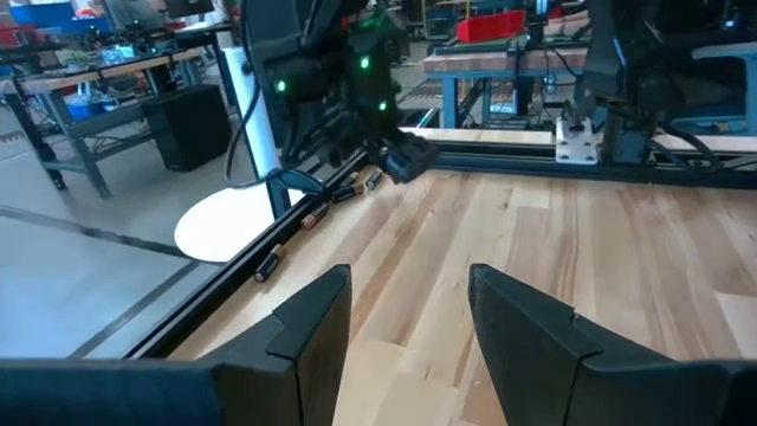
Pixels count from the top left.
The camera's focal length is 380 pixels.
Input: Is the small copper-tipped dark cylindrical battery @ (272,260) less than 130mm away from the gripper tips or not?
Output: no
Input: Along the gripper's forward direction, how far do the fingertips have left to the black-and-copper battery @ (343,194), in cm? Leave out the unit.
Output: 40.2
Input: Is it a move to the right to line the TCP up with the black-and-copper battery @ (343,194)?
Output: no
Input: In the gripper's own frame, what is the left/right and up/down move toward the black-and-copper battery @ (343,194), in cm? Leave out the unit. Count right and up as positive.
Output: -6.2, -9.5
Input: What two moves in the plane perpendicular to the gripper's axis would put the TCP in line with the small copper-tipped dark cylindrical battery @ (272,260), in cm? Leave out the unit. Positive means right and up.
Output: -12.4, -12.4
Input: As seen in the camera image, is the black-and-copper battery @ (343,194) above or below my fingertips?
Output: above
